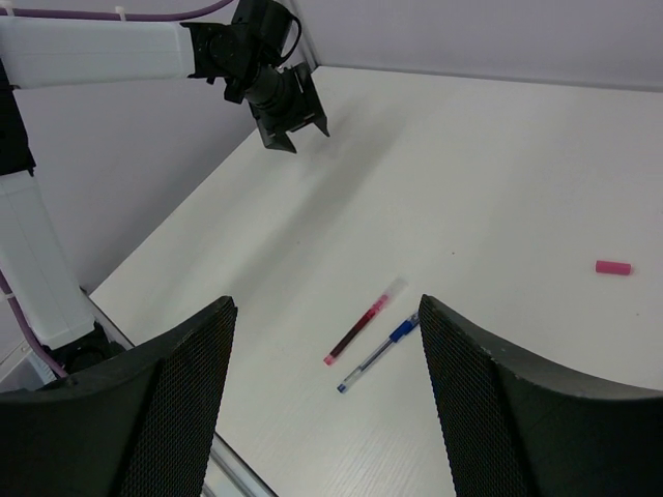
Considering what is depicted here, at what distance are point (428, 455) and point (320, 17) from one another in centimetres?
86.4

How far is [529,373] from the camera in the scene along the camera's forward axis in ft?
0.259

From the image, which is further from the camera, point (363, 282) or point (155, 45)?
point (363, 282)

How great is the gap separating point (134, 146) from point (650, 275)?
81.5 cm

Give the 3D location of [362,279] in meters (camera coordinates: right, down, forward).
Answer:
(0.043, 0.039, 0.543)

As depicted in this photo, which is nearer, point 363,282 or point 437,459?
point 437,459

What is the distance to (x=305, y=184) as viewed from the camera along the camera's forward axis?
70.3 cm

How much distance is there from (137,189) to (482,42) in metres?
0.694

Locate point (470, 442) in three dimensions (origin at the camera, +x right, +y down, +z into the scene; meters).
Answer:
(0.033, 0.046, 0.096)

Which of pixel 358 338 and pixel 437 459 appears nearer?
pixel 437 459

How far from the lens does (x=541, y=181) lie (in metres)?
0.537

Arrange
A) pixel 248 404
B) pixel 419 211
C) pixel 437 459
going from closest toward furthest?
pixel 437 459
pixel 248 404
pixel 419 211

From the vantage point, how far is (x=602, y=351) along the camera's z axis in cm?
39.3

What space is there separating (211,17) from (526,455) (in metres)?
0.917

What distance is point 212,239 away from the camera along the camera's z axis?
70.3 cm

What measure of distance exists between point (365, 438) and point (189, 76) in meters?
0.437

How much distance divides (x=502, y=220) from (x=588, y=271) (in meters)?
0.118

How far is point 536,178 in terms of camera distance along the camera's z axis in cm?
54.3

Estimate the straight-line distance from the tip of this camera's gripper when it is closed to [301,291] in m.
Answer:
0.421

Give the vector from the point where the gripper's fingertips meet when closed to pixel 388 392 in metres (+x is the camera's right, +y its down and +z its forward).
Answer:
(0.066, 0.136, 0.292)

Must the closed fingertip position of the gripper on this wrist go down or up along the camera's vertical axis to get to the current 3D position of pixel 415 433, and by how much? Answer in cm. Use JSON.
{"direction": "down", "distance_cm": 16.5}

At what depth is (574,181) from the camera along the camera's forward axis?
0.518m

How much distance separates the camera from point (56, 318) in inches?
16.57

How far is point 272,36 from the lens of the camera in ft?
1.667

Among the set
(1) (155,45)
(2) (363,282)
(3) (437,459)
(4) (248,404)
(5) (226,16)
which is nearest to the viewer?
(3) (437,459)

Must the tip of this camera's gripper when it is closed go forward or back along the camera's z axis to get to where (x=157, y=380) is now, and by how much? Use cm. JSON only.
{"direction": "back", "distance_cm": 6.5}

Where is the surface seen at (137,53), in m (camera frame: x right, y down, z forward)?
(-0.194, -0.198, 0.404)
